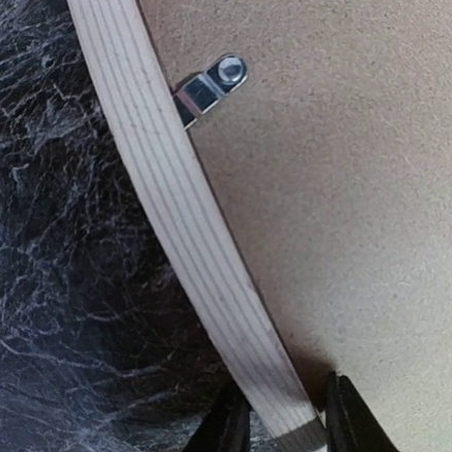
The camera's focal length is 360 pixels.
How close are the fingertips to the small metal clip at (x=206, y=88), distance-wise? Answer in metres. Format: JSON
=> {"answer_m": 0.086}
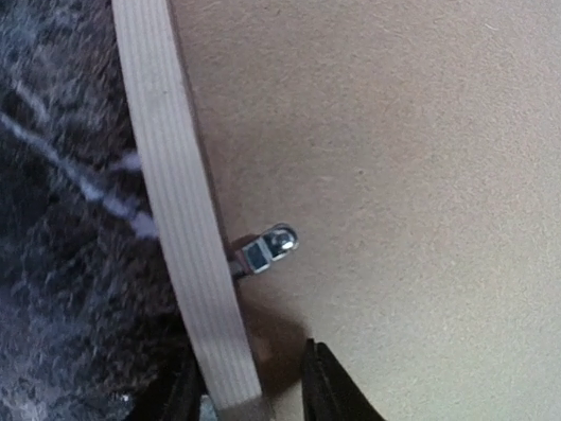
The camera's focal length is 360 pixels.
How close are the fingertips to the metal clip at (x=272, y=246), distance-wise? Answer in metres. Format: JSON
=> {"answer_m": 0.033}
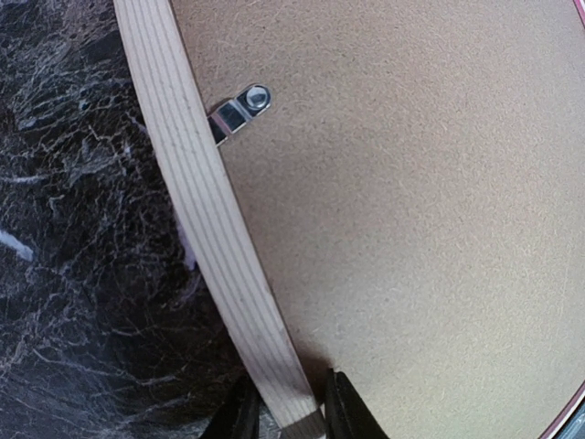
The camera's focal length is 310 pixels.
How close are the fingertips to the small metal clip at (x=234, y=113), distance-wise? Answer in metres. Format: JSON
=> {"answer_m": 0.086}
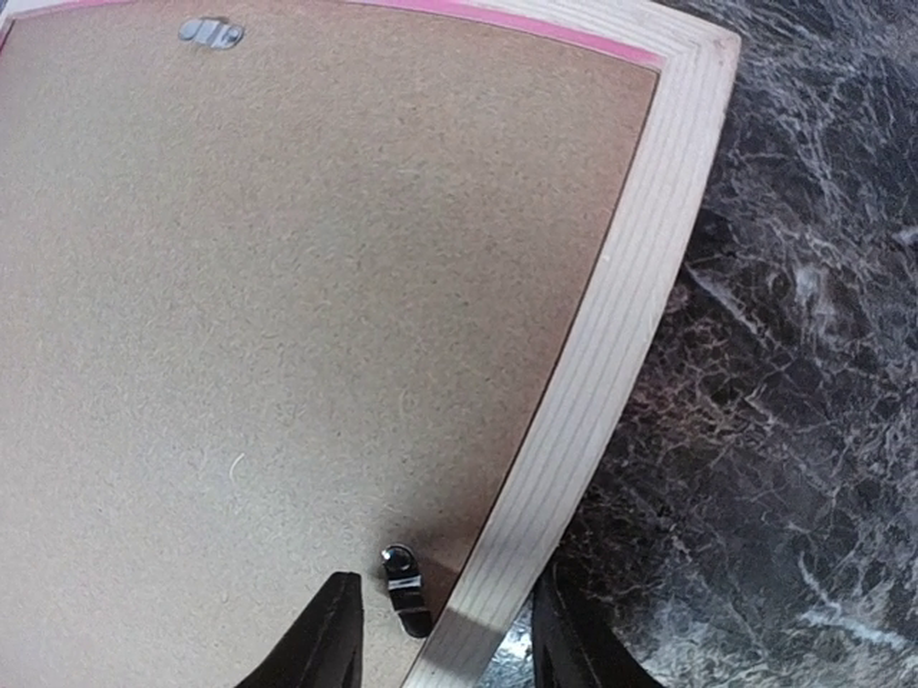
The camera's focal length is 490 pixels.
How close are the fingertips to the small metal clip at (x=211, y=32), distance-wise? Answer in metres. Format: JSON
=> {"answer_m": 0.160}
